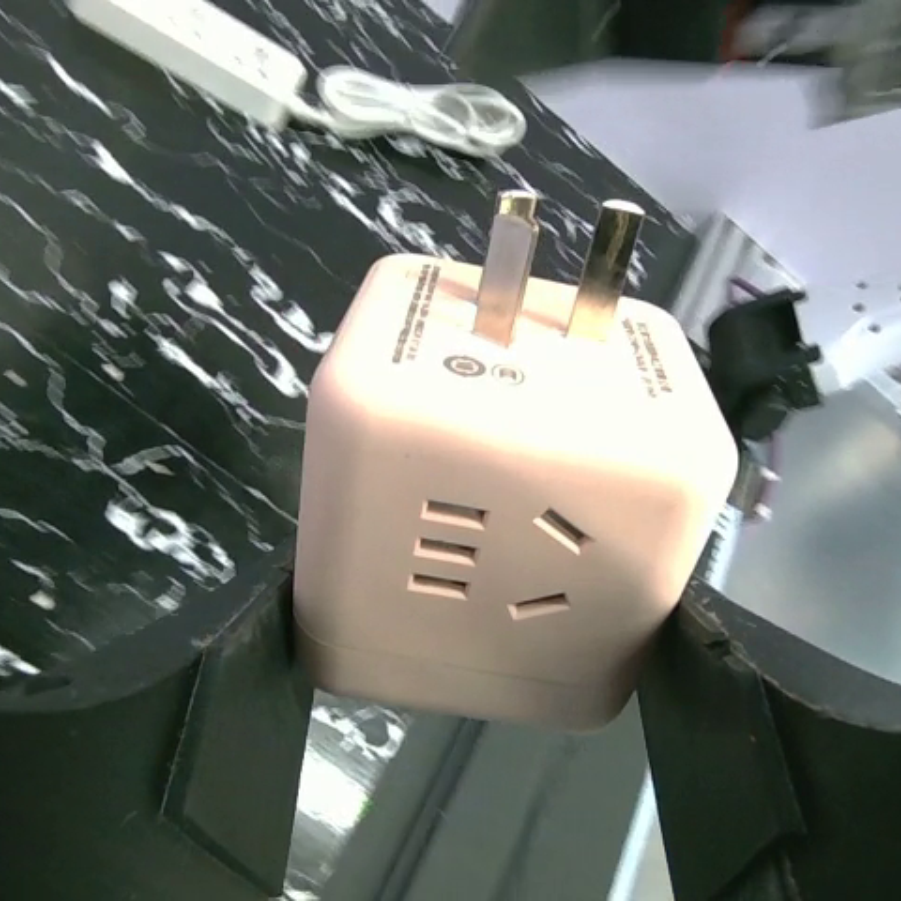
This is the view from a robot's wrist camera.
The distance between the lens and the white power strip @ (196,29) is 20in.
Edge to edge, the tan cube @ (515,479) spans 2in.
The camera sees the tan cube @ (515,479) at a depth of 4in.
